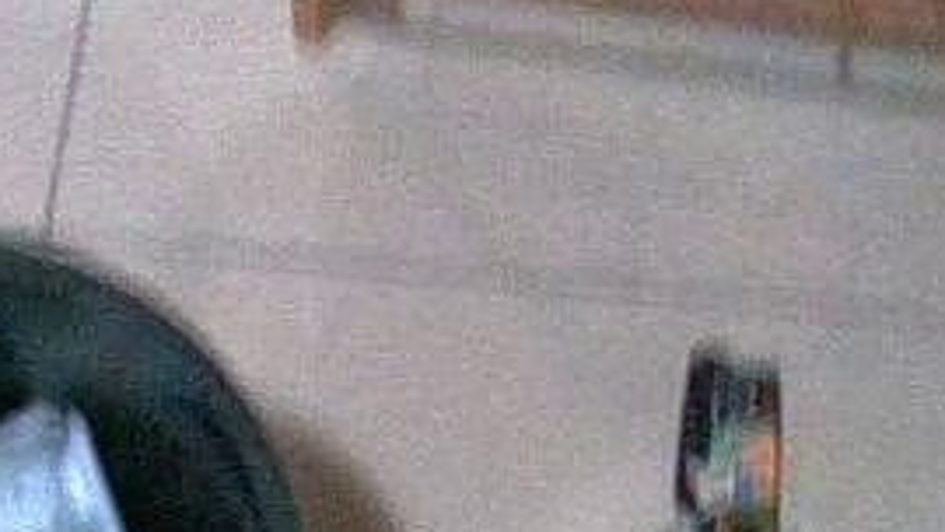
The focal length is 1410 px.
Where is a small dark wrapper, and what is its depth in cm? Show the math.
Pixel: (726, 470)
Edges: (673, 474), (782, 474)
Apparent size = 782 - 673 = 109 px
True size ≈ 5.0 cm
Depth = focal length * true size / apparent size = 1410 * 5.0 / 109 = 64.7 cm
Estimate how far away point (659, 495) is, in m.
0.679
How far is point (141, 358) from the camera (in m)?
0.495
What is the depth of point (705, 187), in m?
0.724
